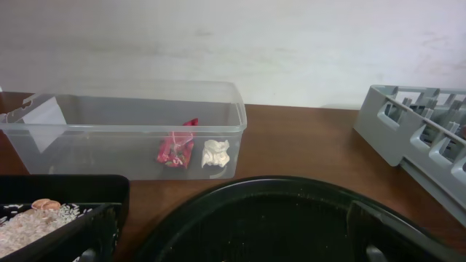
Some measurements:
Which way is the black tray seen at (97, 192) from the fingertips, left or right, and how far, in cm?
17.1cm left to line up with the black tray seen at (97, 192).
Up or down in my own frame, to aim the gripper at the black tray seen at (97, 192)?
In the tool frame, the vertical direction toward the black tray seen at (97, 192) is down.
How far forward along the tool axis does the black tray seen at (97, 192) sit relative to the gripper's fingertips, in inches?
Approx. 6.4in.
